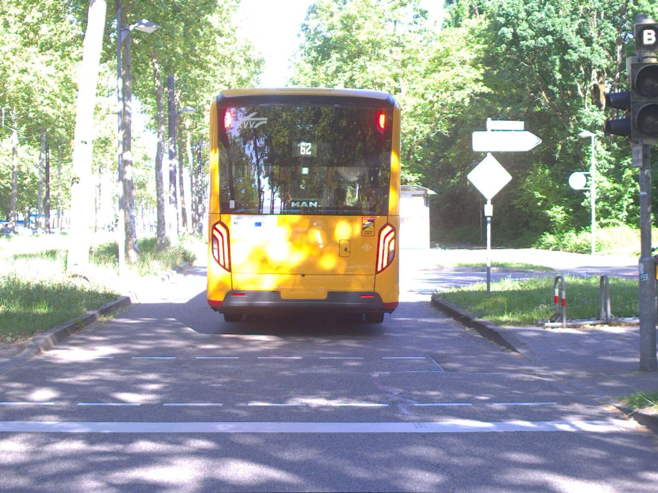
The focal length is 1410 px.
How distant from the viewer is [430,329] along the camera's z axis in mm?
20460

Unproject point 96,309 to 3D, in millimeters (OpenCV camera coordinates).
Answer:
(-3592, 961, 21764)

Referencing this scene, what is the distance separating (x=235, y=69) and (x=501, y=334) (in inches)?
1454

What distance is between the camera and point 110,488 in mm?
8195

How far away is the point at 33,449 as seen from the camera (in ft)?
31.6

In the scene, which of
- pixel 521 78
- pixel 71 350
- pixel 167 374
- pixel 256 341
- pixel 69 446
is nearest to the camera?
pixel 69 446

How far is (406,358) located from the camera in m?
16.2

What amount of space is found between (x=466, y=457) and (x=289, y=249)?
8740 millimetres

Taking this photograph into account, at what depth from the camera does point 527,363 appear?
1572 cm

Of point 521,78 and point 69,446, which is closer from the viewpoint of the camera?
point 69,446

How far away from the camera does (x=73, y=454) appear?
31.1 feet

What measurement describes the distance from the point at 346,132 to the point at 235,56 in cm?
3771

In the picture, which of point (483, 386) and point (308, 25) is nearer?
point (483, 386)

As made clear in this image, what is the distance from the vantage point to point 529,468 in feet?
29.4

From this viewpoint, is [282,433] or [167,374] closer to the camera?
[282,433]

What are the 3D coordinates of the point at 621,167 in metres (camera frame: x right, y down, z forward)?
(11.63, -3.14, 56.14)

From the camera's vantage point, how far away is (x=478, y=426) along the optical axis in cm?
1092

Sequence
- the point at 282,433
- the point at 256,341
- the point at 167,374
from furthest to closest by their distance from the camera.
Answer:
the point at 256,341, the point at 167,374, the point at 282,433

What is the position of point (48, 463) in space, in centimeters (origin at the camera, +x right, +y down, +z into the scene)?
(-179, 138, 901)

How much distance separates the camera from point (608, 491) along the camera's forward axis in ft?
26.7

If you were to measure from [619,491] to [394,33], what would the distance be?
49.2 metres

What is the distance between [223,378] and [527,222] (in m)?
57.4

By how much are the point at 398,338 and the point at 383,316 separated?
47 centimetres
